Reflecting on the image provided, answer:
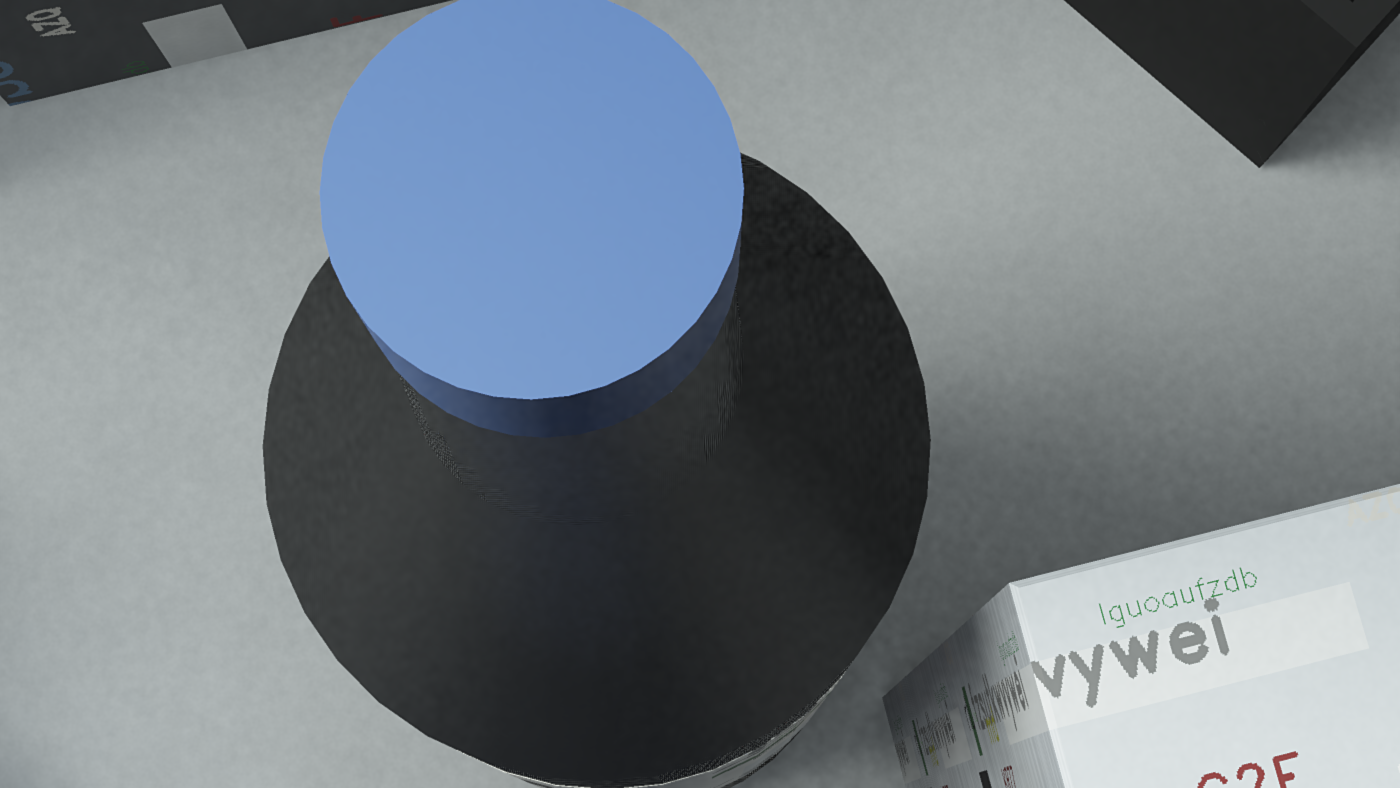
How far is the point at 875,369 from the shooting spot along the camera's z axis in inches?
11.22

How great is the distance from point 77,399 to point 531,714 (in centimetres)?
23.3

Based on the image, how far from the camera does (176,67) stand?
50.0 centimetres

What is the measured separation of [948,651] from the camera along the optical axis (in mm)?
353

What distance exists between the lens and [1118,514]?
48.5cm

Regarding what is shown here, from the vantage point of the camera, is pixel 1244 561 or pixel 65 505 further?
pixel 65 505

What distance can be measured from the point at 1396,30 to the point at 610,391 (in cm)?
35.1

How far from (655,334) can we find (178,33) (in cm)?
31.8

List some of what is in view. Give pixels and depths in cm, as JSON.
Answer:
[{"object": "bottle", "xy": [586, 410], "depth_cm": 19.1}]

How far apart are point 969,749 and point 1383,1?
149mm

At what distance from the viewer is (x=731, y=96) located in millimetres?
499

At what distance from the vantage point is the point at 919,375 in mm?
300

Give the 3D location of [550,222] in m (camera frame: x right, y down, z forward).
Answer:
(-0.011, -0.012, 0.186)

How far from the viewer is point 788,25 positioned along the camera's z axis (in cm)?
50.2

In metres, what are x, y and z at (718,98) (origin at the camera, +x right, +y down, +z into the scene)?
(0.001, -0.021, 0.187)

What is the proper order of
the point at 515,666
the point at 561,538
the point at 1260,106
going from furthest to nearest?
1. the point at 1260,106
2. the point at 515,666
3. the point at 561,538

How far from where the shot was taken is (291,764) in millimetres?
478

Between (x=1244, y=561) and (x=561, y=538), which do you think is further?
(x=1244, y=561)
